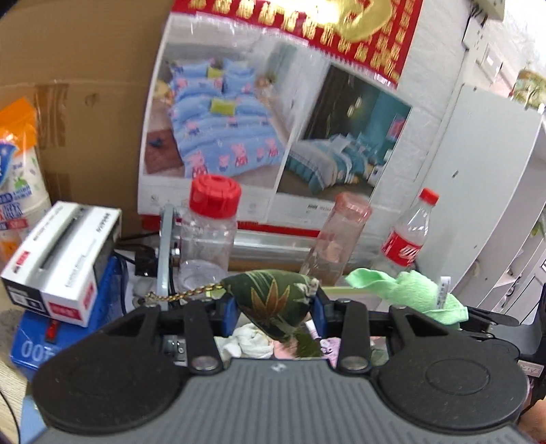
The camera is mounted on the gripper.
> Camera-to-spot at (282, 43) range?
269 mm
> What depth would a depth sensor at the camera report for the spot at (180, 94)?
267 mm
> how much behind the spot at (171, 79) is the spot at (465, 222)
130 mm
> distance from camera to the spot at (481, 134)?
342 mm
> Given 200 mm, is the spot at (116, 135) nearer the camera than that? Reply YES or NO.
NO
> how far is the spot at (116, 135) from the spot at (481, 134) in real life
603 mm
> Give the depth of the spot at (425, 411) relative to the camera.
38 mm
